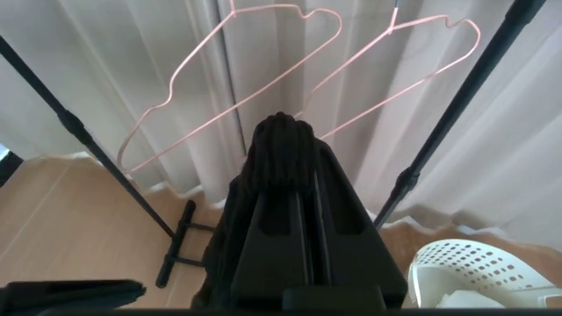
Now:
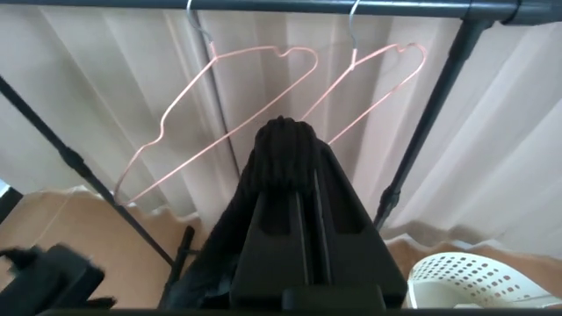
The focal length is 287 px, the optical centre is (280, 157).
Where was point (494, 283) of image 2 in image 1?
[497, 272]
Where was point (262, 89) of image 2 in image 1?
[276, 58]
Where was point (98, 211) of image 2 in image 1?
[100, 179]
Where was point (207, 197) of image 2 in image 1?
[212, 168]
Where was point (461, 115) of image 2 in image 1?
[487, 96]
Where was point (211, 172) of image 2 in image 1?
[217, 142]
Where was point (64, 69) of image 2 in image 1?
[63, 25]
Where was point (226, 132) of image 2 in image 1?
[234, 102]
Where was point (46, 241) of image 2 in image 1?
[47, 207]
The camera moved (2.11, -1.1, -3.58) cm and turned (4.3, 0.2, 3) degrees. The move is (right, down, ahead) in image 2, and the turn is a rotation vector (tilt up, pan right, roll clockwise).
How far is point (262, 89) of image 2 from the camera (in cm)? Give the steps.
In image 1: (276, 58)
Lens distortion: small
With the camera's turn undone = (276, 58) rotated by (-4.3, -0.2, -3) degrees = (271, 82)
Disparity in x = 271 - 262 = 9 px, too small to triangulate
Depth ~ 75.4 cm
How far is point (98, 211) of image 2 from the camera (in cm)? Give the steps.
In image 1: (100, 179)
Lens distortion: small
With the camera's turn undone = (100, 179) rotated by (-4.3, -0.2, -3) degrees = (99, 210)
Disparity in x = 99 - 98 = 1 px, too small to triangulate
Depth ~ 153.5 cm
